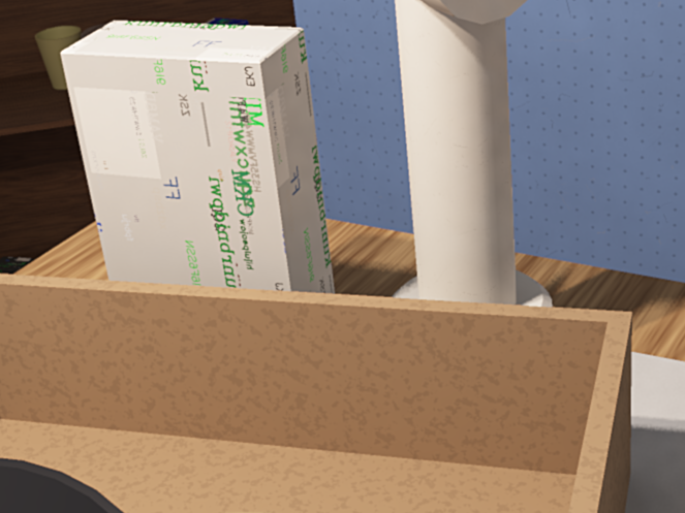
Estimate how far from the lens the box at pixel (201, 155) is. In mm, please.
510 millimetres
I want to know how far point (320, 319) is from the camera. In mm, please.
498 millimetres
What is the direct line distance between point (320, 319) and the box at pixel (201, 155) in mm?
82 millimetres
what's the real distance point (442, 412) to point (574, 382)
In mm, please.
56 millimetres
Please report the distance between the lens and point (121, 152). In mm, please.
526 millimetres
